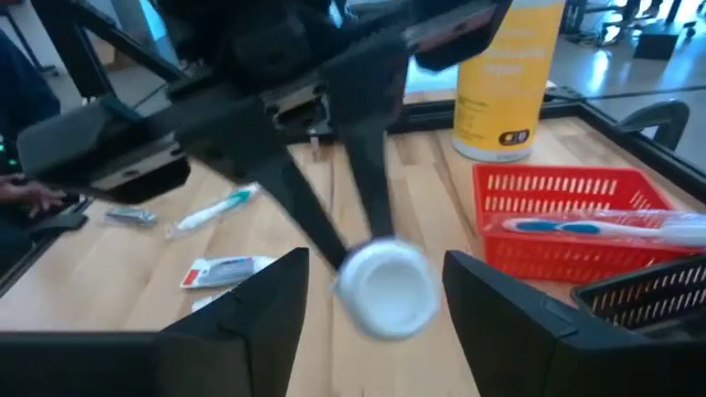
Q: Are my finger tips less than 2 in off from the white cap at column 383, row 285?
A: Yes
